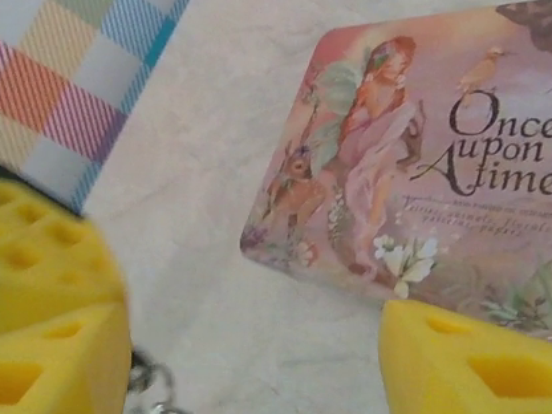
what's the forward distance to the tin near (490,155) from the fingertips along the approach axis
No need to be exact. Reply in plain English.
6 inches from the fingertips.

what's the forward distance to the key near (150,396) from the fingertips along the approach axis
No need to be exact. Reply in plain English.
9 inches from the fingertips.

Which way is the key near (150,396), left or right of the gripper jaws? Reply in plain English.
Left, that's it.

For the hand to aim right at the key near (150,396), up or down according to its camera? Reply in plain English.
In the picture, down.

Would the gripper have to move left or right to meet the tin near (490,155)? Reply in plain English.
Pretty sure it's right.

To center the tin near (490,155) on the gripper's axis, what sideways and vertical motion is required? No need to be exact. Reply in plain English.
Go 5 inches right and 2 inches down.

